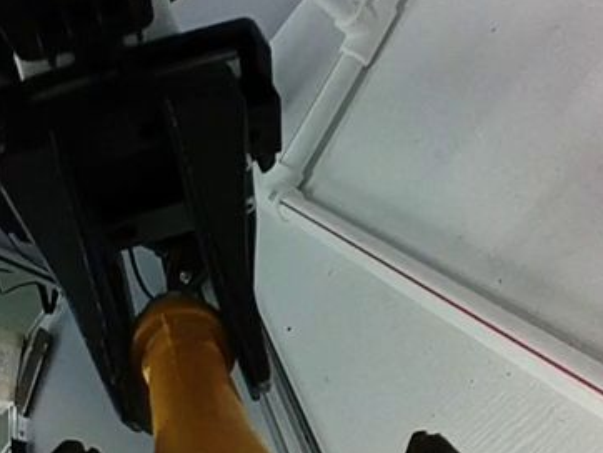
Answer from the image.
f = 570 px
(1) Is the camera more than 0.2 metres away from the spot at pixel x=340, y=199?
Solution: Yes.
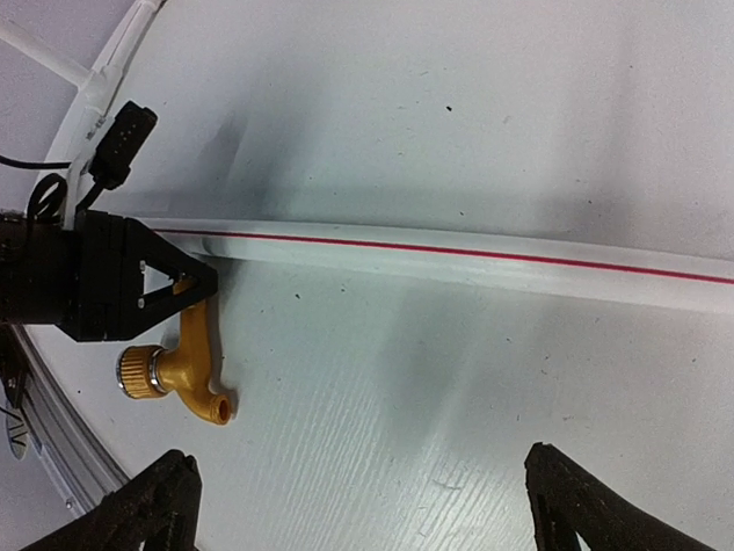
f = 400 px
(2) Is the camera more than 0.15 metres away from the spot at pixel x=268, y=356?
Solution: Yes.
